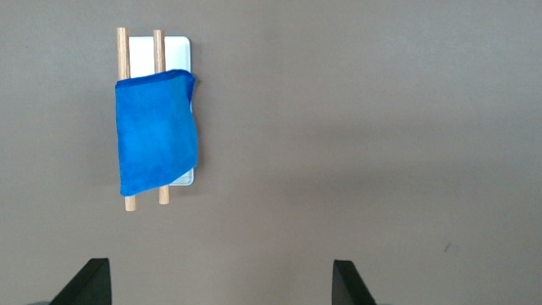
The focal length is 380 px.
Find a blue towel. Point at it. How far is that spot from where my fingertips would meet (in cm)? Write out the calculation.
Where the fingertips would meet: at (221, 283), depth ≈ 16.4 cm
Blue towel: at (156, 130), depth ≈ 50.8 cm
Forward = object depth - fingertip depth = 50.8 - 16.4 = 34.4 cm
Right of the fingertips ≈ -10.8 cm
Down from the fingertips ≈ -7.5 cm
Straight-line distance = sqrt(forward^2 + right^2 + down^2) = sqrt(34.4^2 + (-10.8)^2 + (-7.5)^2) = 36.8 cm
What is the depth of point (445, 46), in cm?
61.6
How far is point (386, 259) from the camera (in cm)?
66.8
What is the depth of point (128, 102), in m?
0.482
